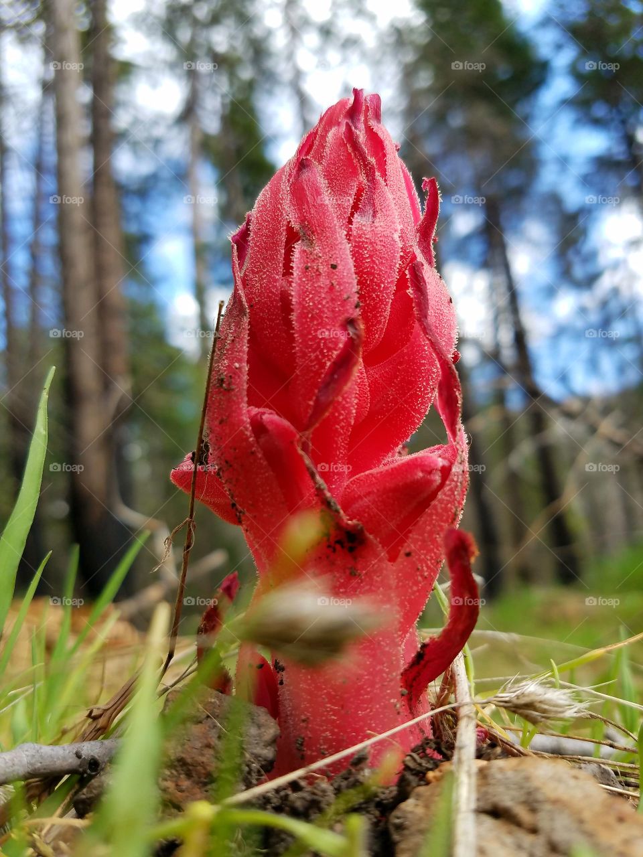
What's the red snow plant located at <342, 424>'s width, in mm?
54 mm
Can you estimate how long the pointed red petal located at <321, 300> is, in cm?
5.4 cm
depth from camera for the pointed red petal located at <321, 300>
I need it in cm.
20.0 cm
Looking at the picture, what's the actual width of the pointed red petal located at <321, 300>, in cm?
1.3 cm
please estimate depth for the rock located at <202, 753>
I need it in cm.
18.3 cm
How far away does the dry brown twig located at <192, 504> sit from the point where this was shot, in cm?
20.9 cm
